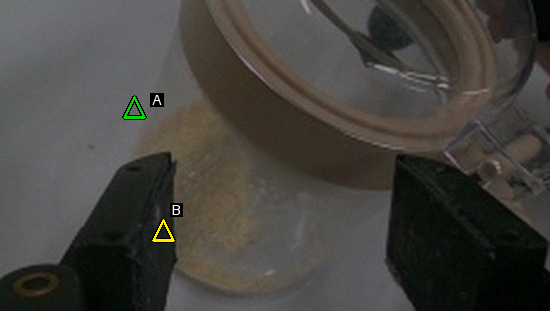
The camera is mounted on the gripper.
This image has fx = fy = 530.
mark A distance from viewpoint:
20.3 cm
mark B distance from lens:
9.5 cm
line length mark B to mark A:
11.7 cm
